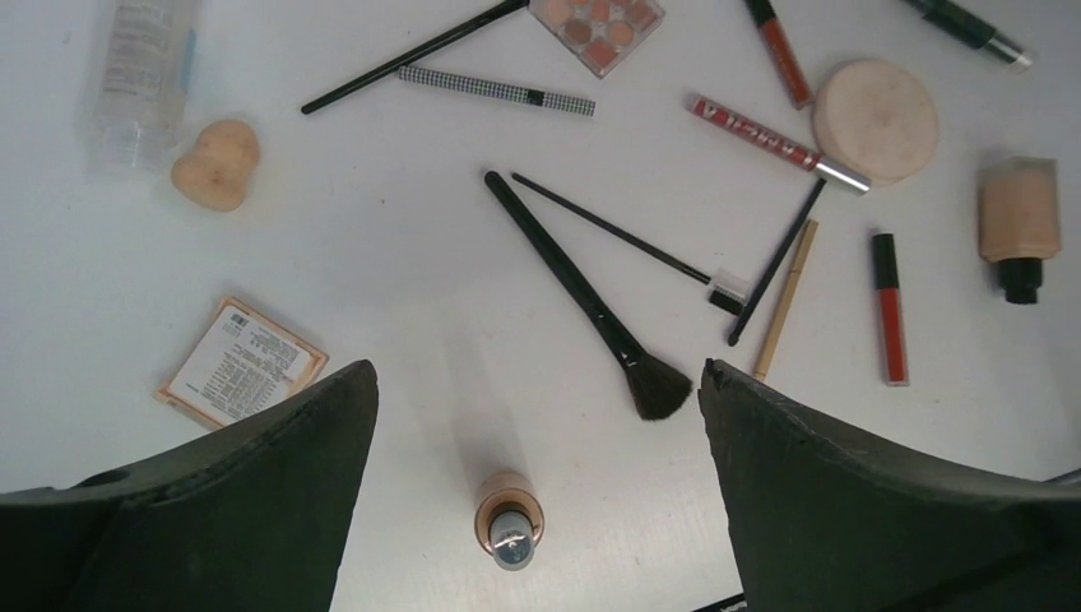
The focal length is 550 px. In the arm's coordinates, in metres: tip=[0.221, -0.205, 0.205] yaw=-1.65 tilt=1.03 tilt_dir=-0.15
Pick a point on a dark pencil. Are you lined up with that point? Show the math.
Dark pencil: at (362, 79)
Where the gripper would land if lowered vertically: (502, 383)
Gap right in the image ≈ -0.093 m
Gap up in the image ≈ 0.194 m
Image right, in the arm's axes = (cos(yaw), sin(yaw)) = (cos(-1.65), sin(-1.65)) = (-0.079, -0.997)
Image up, in the arm's axes = (-sin(yaw), cos(yaw)) = (0.997, -0.079)
Move = gap right * image right + gap up * image up = -0.093 * (-0.079, -0.997) + 0.194 * (0.997, -0.079) = (0.201, 0.077) m
Target = tip + move = (0.221, -0.205) + (0.201, 0.077) = (0.422, -0.128) m
Distance to move = sqrt(0.201^2 + 0.077^2) = 0.215 m
Lined up (within 0.02 m)? 0.215 >= 0.02, so no
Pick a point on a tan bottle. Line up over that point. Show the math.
Tan bottle: at (1019, 184)
Where the gripper would land if lowered vertically: (502, 383)
Gap right in the image ≈ 0.346 m
Gap up in the image ≈ 0.131 m
Image right, in the arm's axes = (cos(yaw), sin(yaw)) = (cos(-1.65), sin(-1.65)) = (-0.079, -0.997)
Image up, in the arm's axes = (-sin(yaw), cos(yaw)) = (0.997, -0.079)
Move = gap right * image right + gap up * image up = 0.346 * (-0.079, -0.997) + 0.131 * (0.997, -0.079) = (0.103, -0.355) m
Target = tip + move = (0.221, -0.205) + (0.103, -0.355) = (0.324, -0.560) m
Distance to move = sqrt(0.103^2 + (-0.355)^2) = 0.370 m
Lined up before moving (within 0.02 m)? 0.370 >= 0.02, so no
